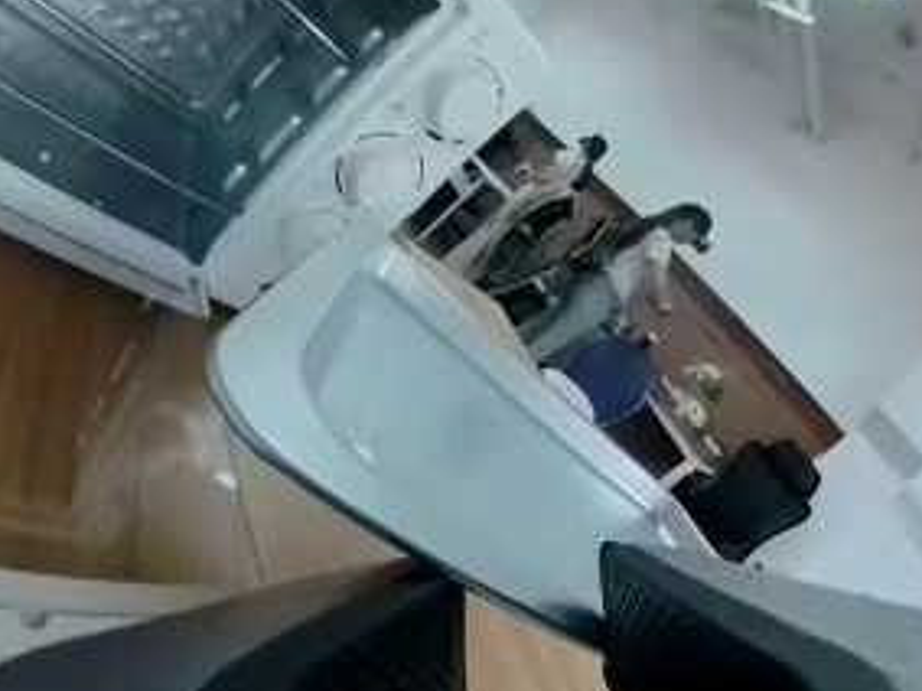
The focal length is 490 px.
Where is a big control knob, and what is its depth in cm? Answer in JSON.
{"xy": [464, 96], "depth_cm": 25.9}
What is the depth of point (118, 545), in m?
0.154
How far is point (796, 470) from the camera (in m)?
2.334
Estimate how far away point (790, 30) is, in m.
2.595
